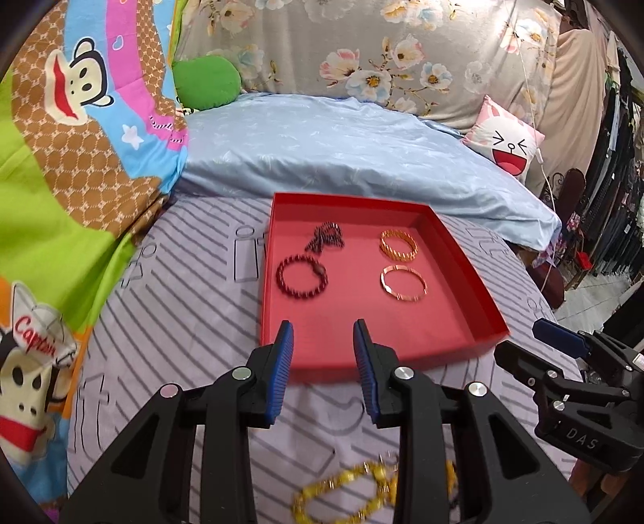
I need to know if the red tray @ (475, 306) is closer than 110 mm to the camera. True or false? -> false
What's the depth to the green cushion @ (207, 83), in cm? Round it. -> Seen from the camera, the green cushion @ (207, 83) lies at a depth of 72 cm.
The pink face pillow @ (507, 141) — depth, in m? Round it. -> From the viewpoint of this photo, the pink face pillow @ (507, 141) is 0.82 m away.
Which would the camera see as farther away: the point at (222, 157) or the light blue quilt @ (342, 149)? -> Of the pair the point at (222, 157) and the light blue quilt @ (342, 149), the one farther out is the light blue quilt @ (342, 149).
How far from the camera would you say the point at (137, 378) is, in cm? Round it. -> The camera sees the point at (137, 378) at a depth of 16 cm.
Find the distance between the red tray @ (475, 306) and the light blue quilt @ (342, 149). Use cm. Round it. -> The distance from the red tray @ (475, 306) to the light blue quilt @ (342, 149) is 44 cm.
